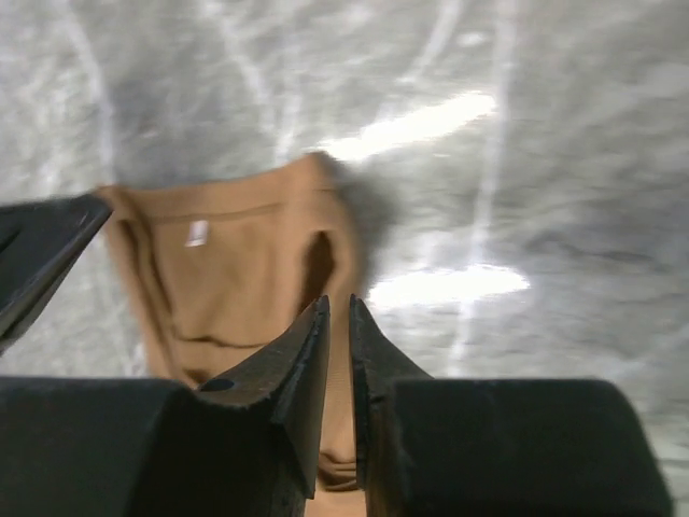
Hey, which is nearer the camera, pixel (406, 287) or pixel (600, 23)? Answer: Pixel (600, 23) is closest.
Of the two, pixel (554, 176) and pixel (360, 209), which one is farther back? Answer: Pixel (360, 209) is further away.
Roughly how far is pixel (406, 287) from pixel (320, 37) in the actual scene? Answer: Close to 0.122 meters.
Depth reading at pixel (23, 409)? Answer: About 0.033 meters from the camera.
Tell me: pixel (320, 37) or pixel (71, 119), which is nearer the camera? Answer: The nearer one is pixel (320, 37).
